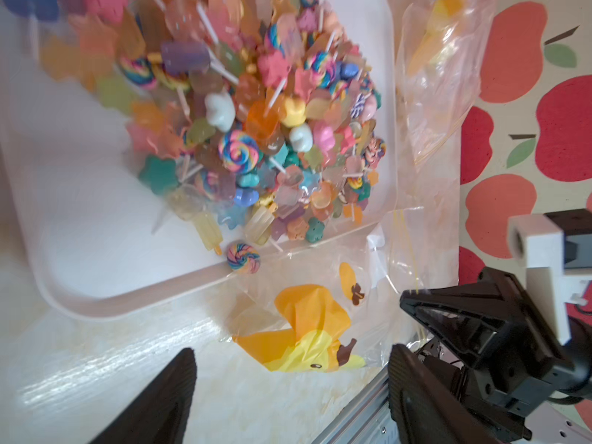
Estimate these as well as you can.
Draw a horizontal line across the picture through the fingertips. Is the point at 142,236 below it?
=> no
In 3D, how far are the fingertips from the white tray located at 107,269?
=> 12.8 cm
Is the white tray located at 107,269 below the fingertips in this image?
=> no
